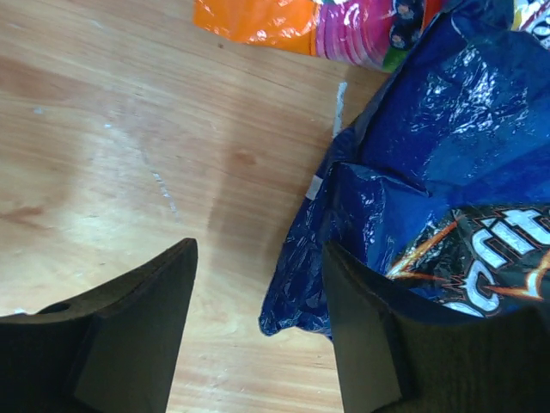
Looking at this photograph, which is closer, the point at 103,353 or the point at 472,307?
the point at 103,353

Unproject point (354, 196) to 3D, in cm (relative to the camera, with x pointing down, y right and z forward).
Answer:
(-0.3, 3.2, 13.0)

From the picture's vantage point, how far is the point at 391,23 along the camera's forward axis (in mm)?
122

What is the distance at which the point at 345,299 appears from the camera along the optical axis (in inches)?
4.11

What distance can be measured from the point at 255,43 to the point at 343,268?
0.094m

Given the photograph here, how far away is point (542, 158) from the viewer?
0.118m

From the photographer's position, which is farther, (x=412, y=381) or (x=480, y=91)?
(x=480, y=91)

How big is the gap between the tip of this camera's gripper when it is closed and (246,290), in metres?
0.042

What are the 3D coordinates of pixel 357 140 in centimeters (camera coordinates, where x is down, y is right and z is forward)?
(-2.6, 3.4, 13.4)

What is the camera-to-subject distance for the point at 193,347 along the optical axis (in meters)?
0.191

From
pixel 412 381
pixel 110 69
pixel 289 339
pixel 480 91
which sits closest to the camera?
pixel 412 381

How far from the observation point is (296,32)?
0.421 ft

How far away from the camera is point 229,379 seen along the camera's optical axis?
7.87 inches

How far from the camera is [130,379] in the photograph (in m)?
0.081

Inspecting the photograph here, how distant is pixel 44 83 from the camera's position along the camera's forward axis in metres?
0.141

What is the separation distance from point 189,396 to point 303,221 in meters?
0.138

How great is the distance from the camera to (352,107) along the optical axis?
152 mm

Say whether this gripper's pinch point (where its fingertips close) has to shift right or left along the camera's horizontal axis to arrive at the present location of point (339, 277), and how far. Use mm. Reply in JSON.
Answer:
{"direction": "right", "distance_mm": 29}

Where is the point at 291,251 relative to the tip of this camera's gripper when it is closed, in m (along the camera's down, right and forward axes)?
(0.002, 0.015, 0.002)

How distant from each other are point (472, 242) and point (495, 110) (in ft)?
0.227

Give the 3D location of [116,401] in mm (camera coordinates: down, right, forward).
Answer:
(45, -36, 76)

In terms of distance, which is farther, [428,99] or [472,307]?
[472,307]

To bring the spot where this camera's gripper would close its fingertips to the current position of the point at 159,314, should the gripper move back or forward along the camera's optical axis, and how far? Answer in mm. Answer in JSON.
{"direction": "back", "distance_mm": 48}

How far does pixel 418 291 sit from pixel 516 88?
0.094 metres

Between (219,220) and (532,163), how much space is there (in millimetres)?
131

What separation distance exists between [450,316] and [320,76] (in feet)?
0.370

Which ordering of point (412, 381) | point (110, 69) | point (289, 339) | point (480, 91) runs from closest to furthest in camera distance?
1. point (412, 381)
2. point (480, 91)
3. point (110, 69)
4. point (289, 339)
